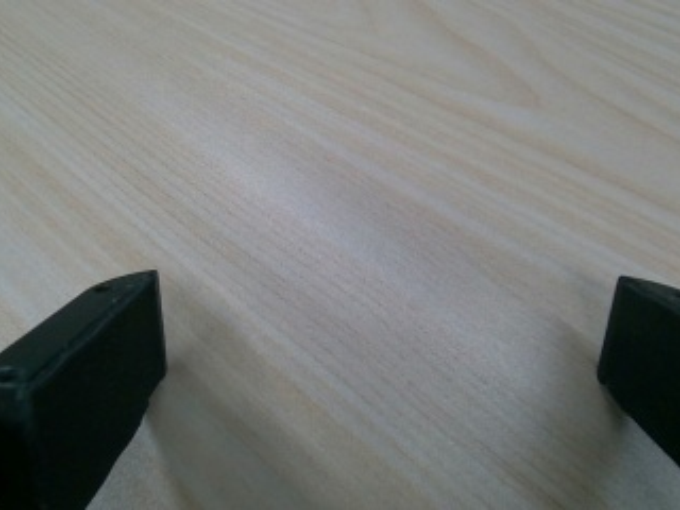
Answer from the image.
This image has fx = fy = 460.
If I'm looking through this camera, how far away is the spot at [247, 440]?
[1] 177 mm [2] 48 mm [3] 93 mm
[3] 93 mm
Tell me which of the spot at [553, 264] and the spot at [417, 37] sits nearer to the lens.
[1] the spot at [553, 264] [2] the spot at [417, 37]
[1] the spot at [553, 264]
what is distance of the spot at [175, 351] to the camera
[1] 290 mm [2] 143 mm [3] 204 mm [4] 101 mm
[4] 101 mm
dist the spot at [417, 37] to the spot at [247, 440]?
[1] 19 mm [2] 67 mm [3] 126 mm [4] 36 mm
[3] 126 mm
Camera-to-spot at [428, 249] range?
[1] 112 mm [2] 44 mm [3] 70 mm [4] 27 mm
[1] 112 mm
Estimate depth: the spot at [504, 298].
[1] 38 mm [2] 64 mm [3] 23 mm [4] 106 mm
[4] 106 mm
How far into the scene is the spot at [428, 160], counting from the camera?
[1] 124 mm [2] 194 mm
[1] 124 mm
